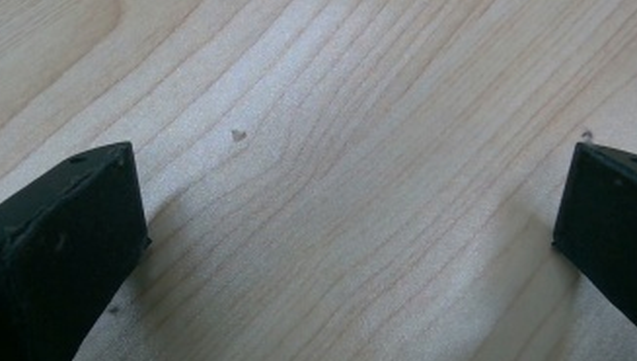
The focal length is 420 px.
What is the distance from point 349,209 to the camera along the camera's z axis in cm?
11.5

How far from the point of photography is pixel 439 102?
0.126 meters

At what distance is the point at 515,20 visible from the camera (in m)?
0.136

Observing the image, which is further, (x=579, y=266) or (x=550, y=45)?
(x=550, y=45)

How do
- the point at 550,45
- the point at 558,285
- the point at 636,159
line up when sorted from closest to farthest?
the point at 636,159
the point at 558,285
the point at 550,45

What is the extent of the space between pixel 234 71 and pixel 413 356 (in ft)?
0.308

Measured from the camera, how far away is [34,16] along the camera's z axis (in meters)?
0.136

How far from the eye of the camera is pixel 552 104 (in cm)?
12.6

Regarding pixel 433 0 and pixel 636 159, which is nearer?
pixel 636 159

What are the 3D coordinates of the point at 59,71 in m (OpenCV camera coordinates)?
(-0.080, -0.034, 0.129)

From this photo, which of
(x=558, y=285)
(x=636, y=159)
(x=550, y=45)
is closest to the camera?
(x=636, y=159)

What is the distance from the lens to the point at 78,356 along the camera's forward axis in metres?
0.098

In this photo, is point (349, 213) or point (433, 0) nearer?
point (349, 213)

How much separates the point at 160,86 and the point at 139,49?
0.052 ft

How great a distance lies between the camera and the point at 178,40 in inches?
5.23

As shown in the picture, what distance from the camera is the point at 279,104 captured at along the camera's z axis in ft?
0.411

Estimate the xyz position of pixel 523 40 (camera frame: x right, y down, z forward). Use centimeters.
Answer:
(6.6, -4.5, 13.4)

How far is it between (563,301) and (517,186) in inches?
1.24

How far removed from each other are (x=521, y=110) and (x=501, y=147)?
14mm

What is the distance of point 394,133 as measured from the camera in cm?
12.2

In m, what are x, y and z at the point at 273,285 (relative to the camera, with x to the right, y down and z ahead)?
(-0.011, 0.027, 0.108)

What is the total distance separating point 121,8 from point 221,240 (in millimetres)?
86

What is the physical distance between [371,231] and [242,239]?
3.4 centimetres
